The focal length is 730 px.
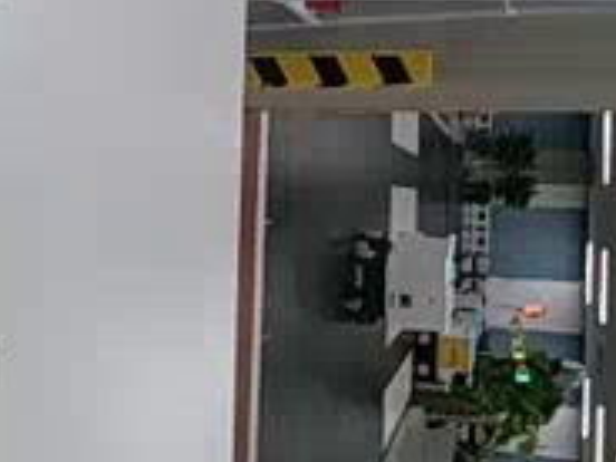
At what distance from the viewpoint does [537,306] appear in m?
9.746

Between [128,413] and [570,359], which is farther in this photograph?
[570,359]

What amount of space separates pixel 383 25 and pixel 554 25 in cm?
46.6

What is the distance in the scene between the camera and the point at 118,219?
43.2 cm

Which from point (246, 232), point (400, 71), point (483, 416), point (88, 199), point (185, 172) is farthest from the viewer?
point (483, 416)

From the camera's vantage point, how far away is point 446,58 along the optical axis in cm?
204.8

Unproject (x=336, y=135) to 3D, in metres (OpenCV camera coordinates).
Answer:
(0.176, -0.611, 4.588)

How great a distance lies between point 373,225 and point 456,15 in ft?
13.367

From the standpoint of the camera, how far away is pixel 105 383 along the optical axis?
0.429 metres

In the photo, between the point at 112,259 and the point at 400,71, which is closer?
the point at 112,259

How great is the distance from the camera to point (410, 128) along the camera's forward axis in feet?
25.988

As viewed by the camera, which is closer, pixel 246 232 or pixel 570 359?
pixel 246 232

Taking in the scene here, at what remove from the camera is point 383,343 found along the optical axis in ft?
22.167

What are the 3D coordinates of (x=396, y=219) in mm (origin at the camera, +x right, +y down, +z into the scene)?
(850, -126, 7103)

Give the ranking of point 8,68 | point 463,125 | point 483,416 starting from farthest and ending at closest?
point 463,125 → point 483,416 → point 8,68

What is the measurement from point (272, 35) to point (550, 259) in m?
8.265

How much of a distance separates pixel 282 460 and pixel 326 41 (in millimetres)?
2360

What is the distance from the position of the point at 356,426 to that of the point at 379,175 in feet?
6.741

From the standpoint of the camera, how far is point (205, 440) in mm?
577

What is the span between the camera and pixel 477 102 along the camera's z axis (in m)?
2.488

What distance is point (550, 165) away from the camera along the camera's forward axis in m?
9.856

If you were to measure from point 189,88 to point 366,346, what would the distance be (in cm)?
560.5

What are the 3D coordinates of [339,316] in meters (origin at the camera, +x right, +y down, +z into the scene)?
(0.204, 0.557, 4.900)
